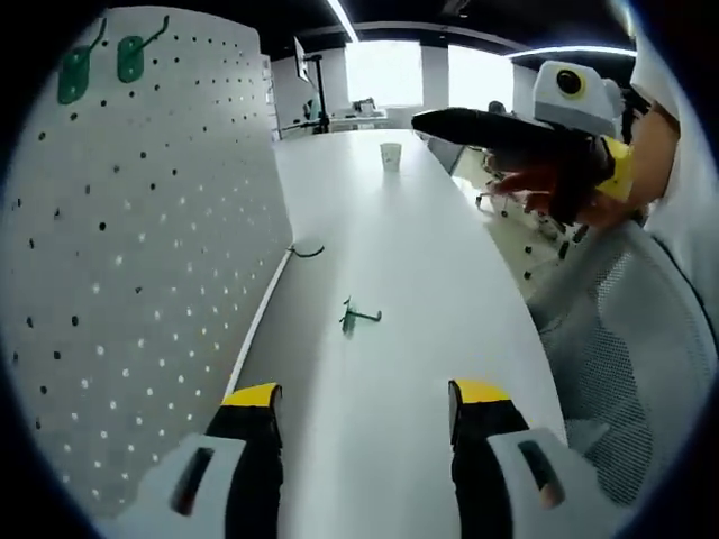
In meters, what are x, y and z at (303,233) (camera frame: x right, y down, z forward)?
(-0.112, -0.078, 0.435)

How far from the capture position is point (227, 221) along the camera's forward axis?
213 mm

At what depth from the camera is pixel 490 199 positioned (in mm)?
2271

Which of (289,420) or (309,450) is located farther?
(289,420)

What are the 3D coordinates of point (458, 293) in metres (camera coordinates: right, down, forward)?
(0.126, 0.025, 0.295)

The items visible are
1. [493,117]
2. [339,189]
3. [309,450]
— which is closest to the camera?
[493,117]

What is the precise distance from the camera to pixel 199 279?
17.5cm

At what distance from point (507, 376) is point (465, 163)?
400.1 cm

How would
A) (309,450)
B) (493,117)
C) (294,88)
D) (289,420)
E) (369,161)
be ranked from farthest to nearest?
(294,88) → (369,161) → (289,420) → (309,450) → (493,117)

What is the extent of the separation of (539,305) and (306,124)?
202.8 cm

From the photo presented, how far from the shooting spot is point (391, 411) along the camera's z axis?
0.627ft

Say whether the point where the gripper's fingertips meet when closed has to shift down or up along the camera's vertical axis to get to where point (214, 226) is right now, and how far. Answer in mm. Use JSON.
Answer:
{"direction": "up", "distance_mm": 96}

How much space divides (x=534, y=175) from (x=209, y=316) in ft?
1.03

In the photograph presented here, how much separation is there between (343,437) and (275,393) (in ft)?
0.40

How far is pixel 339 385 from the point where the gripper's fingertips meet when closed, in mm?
110

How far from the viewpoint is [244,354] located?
239 millimetres

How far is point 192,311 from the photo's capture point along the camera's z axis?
164 mm

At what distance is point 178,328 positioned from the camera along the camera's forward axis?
14.4cm

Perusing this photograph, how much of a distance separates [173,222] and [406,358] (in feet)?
0.82

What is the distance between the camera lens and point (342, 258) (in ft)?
1.20

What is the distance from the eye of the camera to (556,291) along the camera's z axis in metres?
0.23

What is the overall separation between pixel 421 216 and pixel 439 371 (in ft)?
1.07

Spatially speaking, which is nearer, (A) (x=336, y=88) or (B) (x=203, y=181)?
(B) (x=203, y=181)

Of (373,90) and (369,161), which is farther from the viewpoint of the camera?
(373,90)

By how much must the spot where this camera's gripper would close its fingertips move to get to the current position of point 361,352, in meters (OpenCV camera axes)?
(0.001, 0.032, 0.119)

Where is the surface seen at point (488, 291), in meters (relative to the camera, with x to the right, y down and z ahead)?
(0.171, 0.023, 0.294)

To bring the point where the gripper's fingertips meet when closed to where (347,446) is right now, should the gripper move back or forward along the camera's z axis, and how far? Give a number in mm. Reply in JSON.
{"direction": "forward", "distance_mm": 44}
